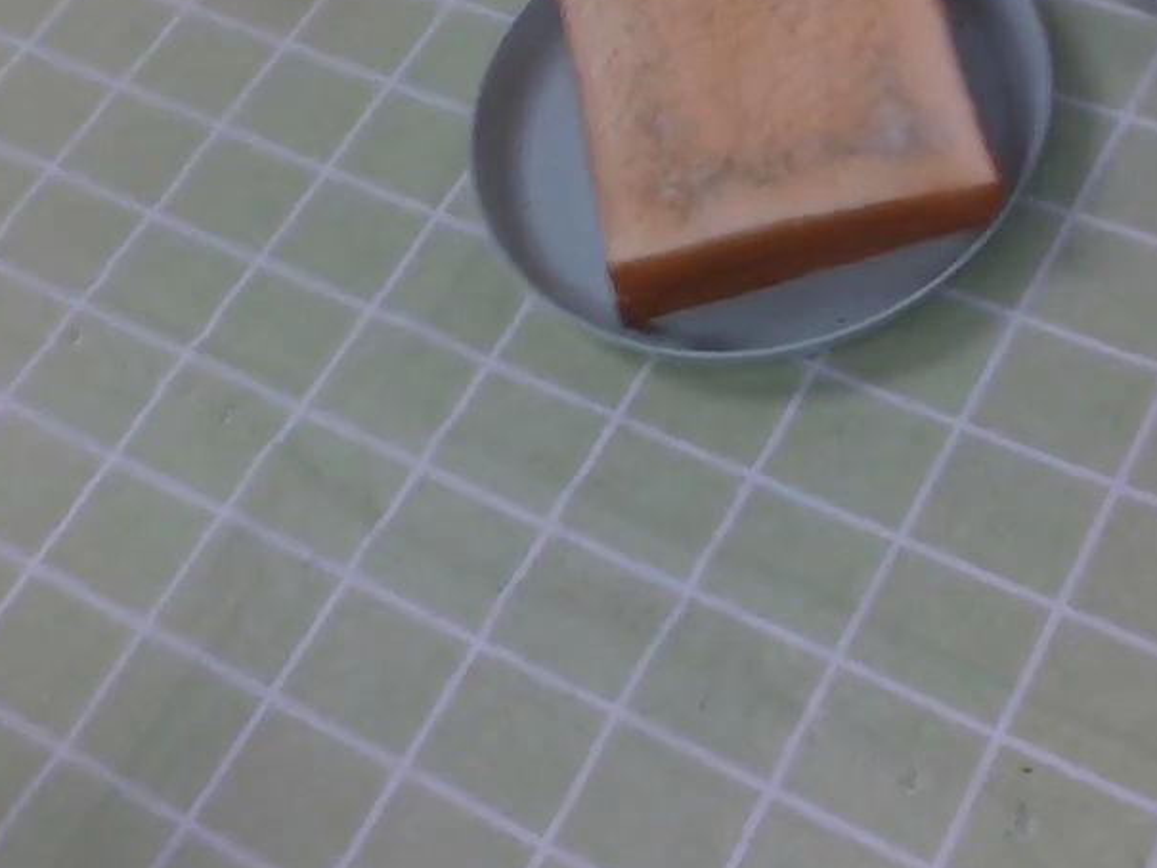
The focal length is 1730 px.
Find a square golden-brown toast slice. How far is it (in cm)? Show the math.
Pixel: (785, 142)
Endpoints: (587, 152), (960, 67)
Size in the image = √((960 - 587)² + (152 - 67)²) = 383 px
Actual size ≈ 11.5 cm
Distance = focal length · actual size / size in the image = 1730 · 11.5 / 383 = 51.9 cm
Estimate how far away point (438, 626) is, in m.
0.509
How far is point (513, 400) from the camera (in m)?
0.543
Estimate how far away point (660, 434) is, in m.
0.527
